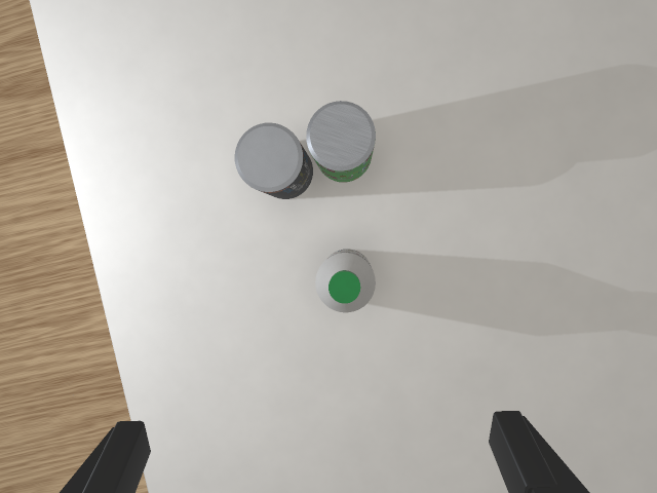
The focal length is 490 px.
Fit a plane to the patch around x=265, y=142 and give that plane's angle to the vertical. 90°
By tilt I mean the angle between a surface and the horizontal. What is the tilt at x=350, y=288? 0°
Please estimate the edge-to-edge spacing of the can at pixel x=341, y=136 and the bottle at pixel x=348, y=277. 0.08 m
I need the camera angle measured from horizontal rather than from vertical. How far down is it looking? 86°
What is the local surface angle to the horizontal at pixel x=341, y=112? 0°
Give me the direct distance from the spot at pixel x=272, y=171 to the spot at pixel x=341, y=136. 0.07 m
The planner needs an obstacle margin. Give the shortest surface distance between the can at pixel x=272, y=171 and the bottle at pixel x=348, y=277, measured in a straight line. 0.08 m
